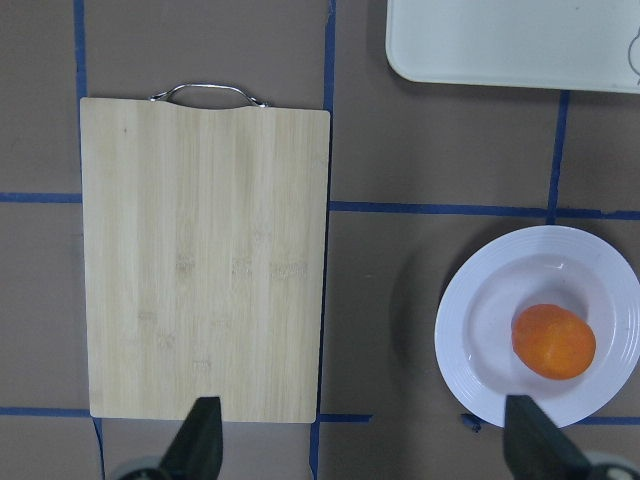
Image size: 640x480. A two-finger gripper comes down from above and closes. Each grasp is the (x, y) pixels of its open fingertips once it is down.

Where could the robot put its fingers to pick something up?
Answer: [[523, 374], [580, 305]]

